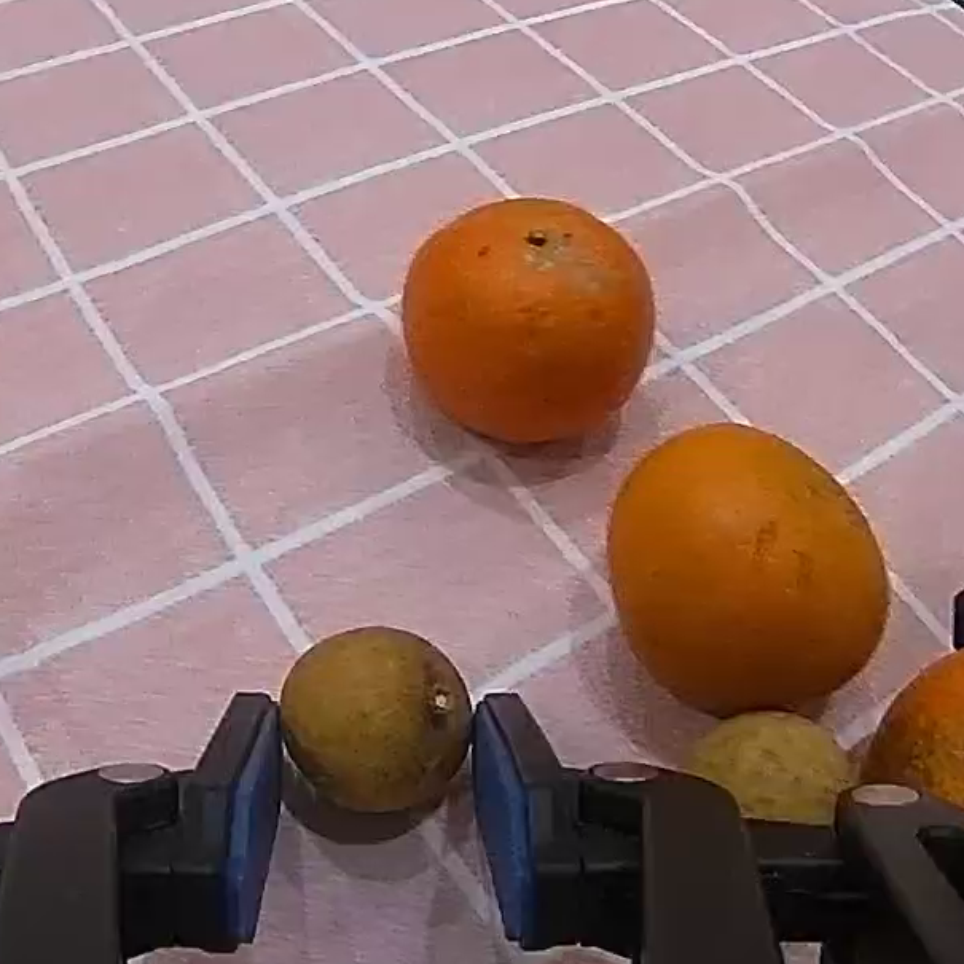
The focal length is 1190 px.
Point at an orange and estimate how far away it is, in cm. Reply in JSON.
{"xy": [751, 583], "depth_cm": 15.2}
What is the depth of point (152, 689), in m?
0.17
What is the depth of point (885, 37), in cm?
32.1
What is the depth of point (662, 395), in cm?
21.9
